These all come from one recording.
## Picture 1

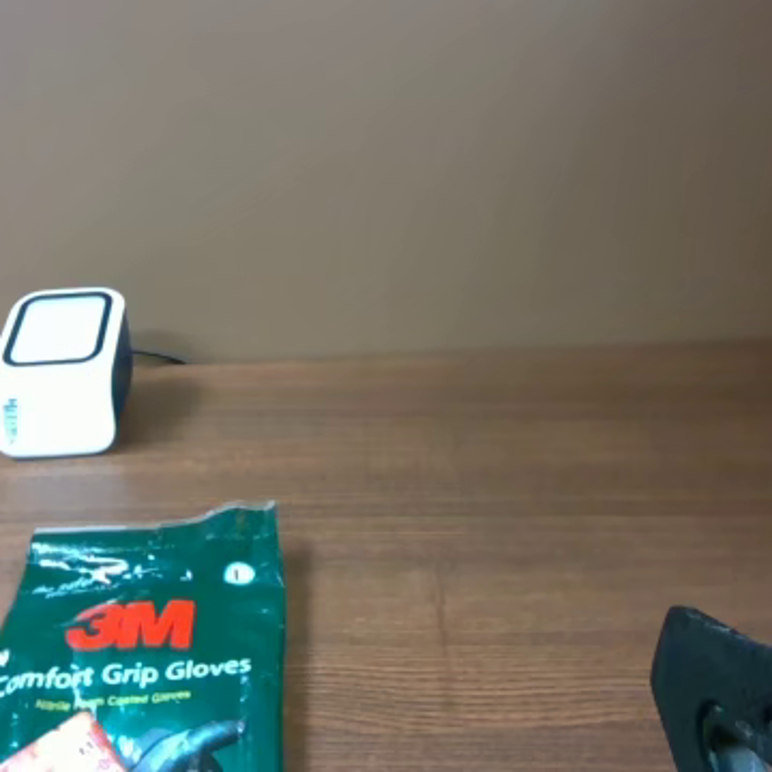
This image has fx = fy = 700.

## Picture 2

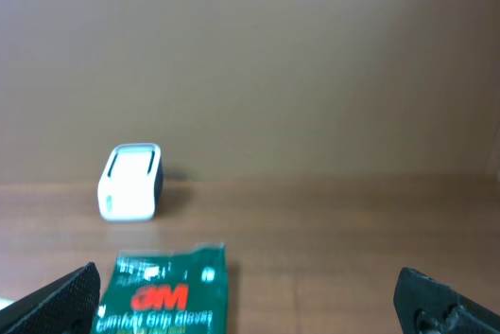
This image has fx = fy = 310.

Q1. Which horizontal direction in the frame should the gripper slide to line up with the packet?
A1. left

